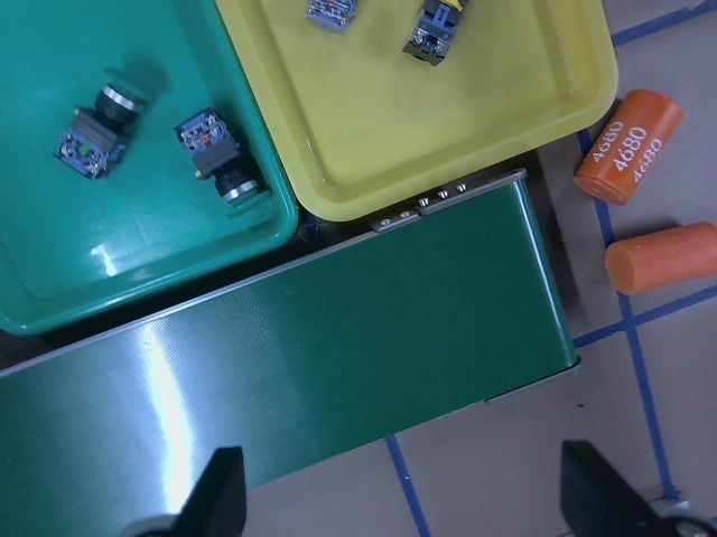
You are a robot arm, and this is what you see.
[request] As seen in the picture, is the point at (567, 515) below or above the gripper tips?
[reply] below
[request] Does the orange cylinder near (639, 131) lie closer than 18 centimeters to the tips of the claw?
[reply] nope
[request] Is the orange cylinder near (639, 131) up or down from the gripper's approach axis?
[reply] up
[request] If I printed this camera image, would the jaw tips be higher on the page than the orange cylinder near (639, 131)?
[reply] nope
